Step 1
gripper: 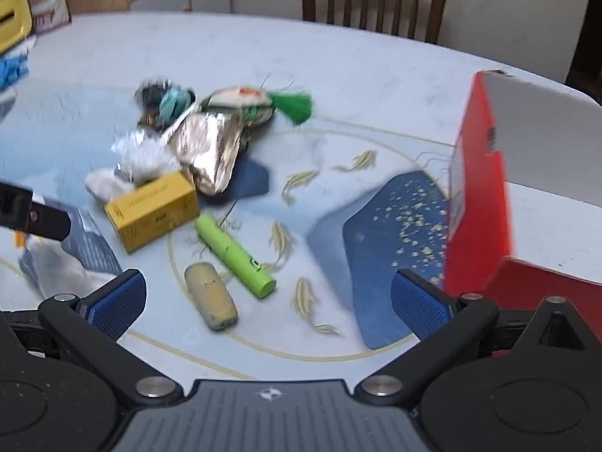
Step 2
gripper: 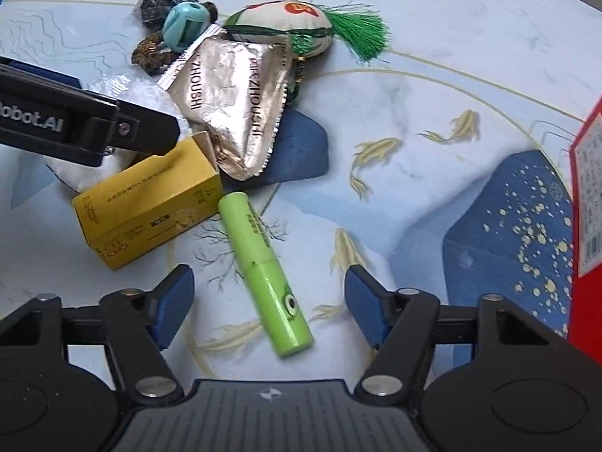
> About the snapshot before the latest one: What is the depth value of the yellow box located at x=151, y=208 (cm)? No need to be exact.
28
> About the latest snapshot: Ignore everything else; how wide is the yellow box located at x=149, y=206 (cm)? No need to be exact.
4
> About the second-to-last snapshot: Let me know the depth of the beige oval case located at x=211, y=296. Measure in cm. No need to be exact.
24
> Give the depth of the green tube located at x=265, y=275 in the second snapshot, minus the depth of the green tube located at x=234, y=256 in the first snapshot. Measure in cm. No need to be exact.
-11
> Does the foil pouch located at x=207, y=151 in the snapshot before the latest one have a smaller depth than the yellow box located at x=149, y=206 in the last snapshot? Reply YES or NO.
NO.
